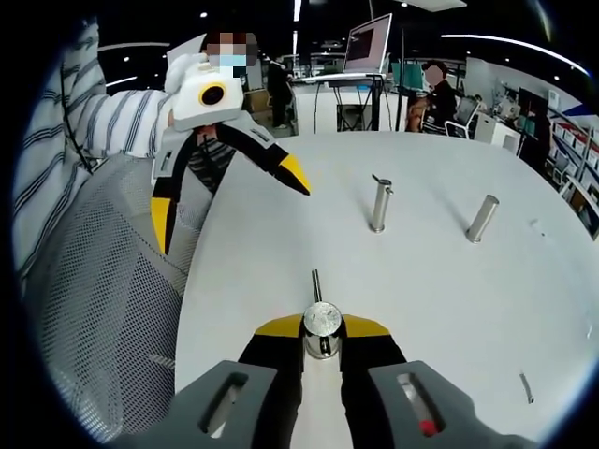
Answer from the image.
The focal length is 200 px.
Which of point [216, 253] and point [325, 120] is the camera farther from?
In terms of distance to the camera, between point [216, 253] and point [325, 120] the larger belongs to point [325, 120].

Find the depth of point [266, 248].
Measured from the camera, point [266, 248] is 21.6 centimeters away.

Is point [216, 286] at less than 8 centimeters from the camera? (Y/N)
N

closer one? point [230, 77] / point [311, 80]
Weighing point [230, 77] against point [311, 80] for camera distance, the nearer is point [230, 77].

